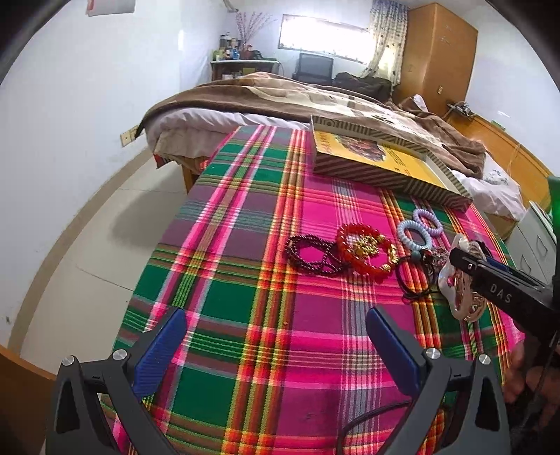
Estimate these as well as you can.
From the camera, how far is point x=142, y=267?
739mm from the camera.
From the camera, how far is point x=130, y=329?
126mm from the camera.
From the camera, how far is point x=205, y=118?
559mm from the camera.
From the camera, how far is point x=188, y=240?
191mm from the camera.
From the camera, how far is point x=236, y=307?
153mm from the camera.
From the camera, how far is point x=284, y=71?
2022mm from the camera.
